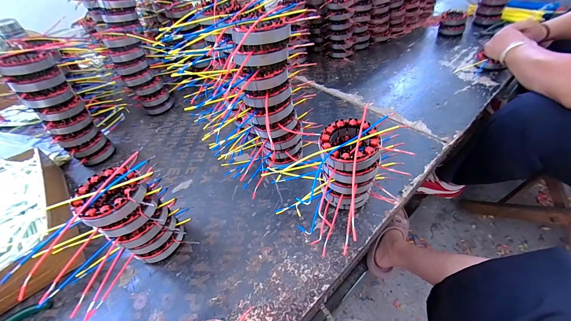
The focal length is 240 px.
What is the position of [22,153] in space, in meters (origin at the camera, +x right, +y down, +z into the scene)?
(-0.578, -0.015, 0.526)

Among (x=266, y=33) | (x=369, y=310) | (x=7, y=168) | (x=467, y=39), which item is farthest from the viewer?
(x=467, y=39)

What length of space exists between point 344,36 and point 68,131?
0.81 meters

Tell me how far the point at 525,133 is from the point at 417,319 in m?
0.62

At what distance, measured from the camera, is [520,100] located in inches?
21.03

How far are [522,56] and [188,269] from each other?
33.61 inches

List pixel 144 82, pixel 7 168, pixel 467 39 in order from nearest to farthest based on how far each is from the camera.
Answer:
1. pixel 7 168
2. pixel 144 82
3. pixel 467 39

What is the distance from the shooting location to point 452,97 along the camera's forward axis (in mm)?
636

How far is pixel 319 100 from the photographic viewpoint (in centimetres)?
69.0

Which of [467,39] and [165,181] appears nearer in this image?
[165,181]

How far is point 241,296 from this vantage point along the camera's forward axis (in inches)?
14.46

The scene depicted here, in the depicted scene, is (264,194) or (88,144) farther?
(88,144)

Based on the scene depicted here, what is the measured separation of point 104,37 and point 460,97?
3.030 feet

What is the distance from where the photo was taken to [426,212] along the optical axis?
99.2cm

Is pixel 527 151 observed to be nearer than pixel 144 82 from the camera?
Yes

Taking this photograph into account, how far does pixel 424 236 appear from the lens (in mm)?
929

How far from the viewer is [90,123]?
0.57 metres

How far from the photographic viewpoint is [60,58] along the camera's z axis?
0.62 metres

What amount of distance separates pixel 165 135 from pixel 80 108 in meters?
0.19

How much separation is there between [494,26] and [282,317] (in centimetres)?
115.9

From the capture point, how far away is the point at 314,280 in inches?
14.54

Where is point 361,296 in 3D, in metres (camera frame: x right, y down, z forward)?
(0.263, 0.468, 0.827)

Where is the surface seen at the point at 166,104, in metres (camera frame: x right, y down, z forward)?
(-0.376, -0.178, 0.757)
